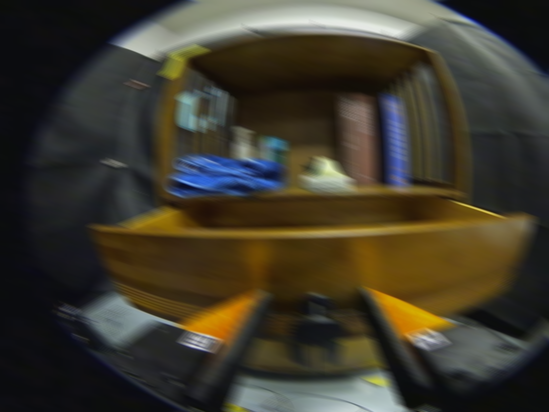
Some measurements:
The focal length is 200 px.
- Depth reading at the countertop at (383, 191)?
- 25.7 cm
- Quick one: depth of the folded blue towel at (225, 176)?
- 30.9 cm
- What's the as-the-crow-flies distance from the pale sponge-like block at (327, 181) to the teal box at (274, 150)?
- 26.8 cm
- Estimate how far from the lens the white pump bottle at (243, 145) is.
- 52.0 cm
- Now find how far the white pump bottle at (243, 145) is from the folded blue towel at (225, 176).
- 25.0 cm
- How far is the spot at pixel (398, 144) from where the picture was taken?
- 37.9 cm
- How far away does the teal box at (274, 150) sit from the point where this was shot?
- 51.0 cm
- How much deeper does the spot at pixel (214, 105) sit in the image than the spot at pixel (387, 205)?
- 8.1 cm
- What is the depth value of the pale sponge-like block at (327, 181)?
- 28.9 cm
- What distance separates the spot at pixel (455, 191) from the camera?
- 22.8 cm
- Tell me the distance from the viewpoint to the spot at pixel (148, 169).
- 105.6 cm
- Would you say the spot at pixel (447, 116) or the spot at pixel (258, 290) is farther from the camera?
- the spot at pixel (447, 116)
